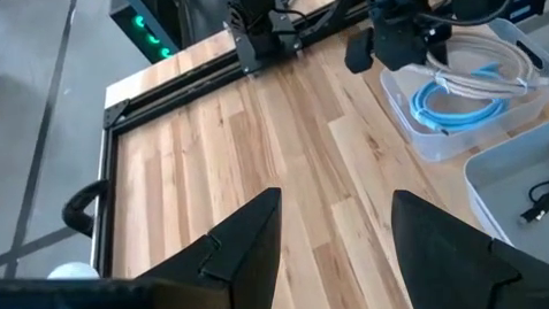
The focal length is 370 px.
How far apart are the beige coil at pixel (490, 67) and the surface at (511, 140) in real space, point to point?
[A] 30.8 cm [B] 9.7 cm [C] 17.3 cm
Answer:
[C]
Please tell me whether the surface at (517, 10) or the beige coil at pixel (490, 67) is farther from the camera.
[A] the surface at (517, 10) [B] the beige coil at pixel (490, 67)
Answer:
[A]
camera to the surface at (276, 98) distance pls
[A] 394.5 cm [B] 222.1 cm [C] 70.4 cm [D] 125.1 cm
Answer:
[C]
i need the depth for the surface at (494, 114)
[A] 20.9 cm [B] 46.0 cm [C] 14.1 cm [D] 31.0 cm
Answer:
[B]
From the camera, how far is the surface at (544, 43)?
[A] 74.2 cm [B] 291.3 cm [C] 577.0 cm [D] 147.1 cm
Answer:
[D]
